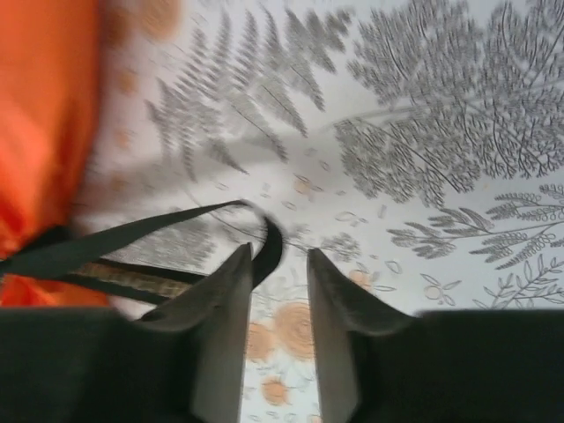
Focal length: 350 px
**What's the distance to the point at (267, 218) from the camera position?**
22.5 cm.

**What's the distance to the point at (201, 237) from the camera position?**
25.1 cm.

**What's the distance to the point at (129, 113) from the camera position?**
26.3 cm.

**What's the distance to the point at (544, 222) from the camera position?**
16.1 cm.

**What's the distance to the point at (390, 211) from the camera position?**
19.1 cm.

